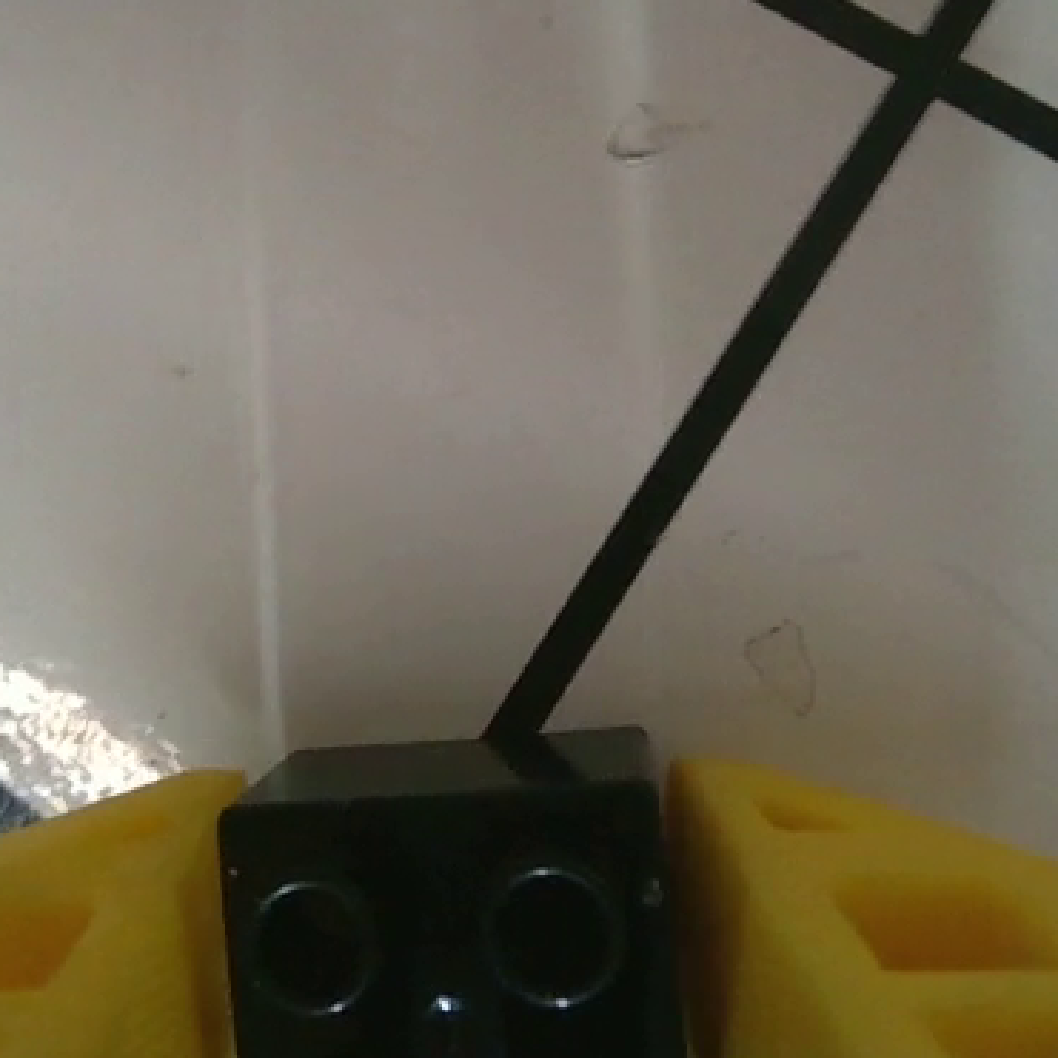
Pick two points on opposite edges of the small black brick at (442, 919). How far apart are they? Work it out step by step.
Actual size ~ 3.0 cm
Edge pixels: (227, 934), (668, 904)
Size in the image = sqrt((668 - 227)**2 + (934 - 904)**2) = 442 px
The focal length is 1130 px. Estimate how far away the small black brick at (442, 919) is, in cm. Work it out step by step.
Distance = focal length * actual size / size in the image = 1130 * 3.0 / 442 = 7.7 cm
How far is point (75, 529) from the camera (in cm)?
10.5
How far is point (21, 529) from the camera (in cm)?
10.5
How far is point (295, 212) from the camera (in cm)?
10.4
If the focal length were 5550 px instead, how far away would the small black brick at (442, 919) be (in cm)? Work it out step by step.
Distance = focal length * actual size / size in the image = 5550 * 3.0 / 442 = 37.7 cm
